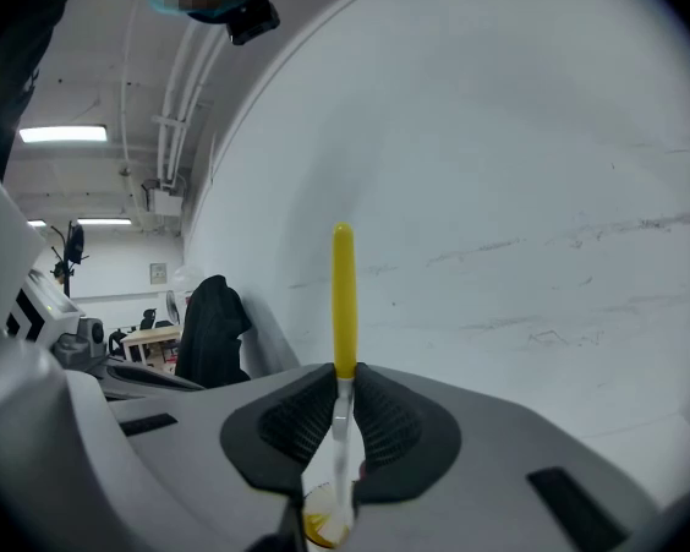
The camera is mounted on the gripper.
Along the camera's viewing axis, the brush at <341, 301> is 9.9 centimeters out.
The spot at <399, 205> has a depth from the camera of 31.4 centimeters.
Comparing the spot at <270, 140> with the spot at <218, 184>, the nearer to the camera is the spot at <270, 140>.
